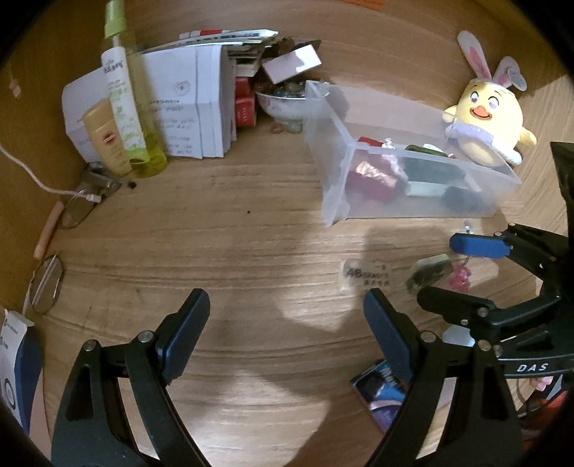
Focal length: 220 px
* **camera proximity the surface at column 273, row 52 vs the surface at column 235, row 238:** The surface at column 235, row 238.
* **distance camera to the surface at column 262, row 165:** 0.23 m.
* **depth of the surface at column 443, row 173:** 0.14 m.
* **the surface at column 223, row 77 camera range:** 0.18 m.
